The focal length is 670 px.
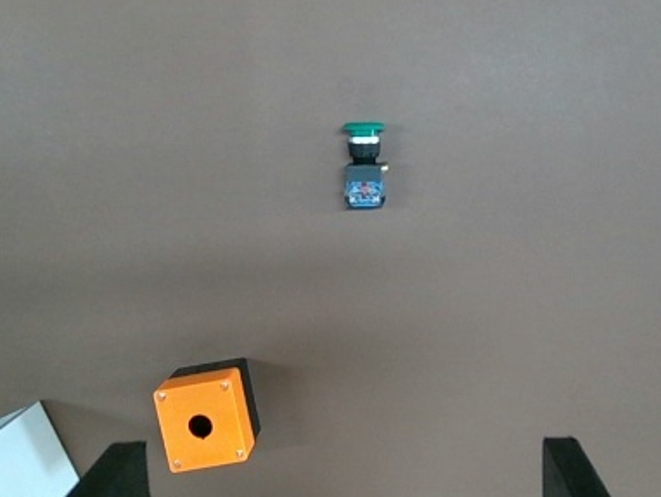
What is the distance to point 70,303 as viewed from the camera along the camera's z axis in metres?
0.684

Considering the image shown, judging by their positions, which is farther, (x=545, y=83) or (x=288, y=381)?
(x=288, y=381)

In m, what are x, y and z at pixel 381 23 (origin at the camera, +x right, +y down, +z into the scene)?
(0.048, -0.209, 0.609)

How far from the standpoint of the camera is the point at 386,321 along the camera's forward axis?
0.654 metres

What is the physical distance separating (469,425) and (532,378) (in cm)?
7.7

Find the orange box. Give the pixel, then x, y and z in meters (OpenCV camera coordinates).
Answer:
(203, 416), at (-0.114, 0.152, 0.631)

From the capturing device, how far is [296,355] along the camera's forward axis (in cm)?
66.8

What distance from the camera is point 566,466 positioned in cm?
13.2

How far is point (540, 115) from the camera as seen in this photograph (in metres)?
0.607

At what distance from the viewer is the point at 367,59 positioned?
0.616m

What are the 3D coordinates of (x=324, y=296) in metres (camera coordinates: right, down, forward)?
(-0.005, 0.046, 0.656)

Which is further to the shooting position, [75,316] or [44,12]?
[75,316]

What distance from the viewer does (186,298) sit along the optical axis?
2.201 feet

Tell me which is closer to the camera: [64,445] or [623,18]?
[623,18]

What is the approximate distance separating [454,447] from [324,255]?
0.756 feet

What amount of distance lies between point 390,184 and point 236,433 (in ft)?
0.876

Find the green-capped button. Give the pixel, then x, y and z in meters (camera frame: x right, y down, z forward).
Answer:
[365, 165], at (0.033, -0.076, 0.608)

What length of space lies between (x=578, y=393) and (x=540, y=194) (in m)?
0.200

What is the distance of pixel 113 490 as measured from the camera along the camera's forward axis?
0.454 feet
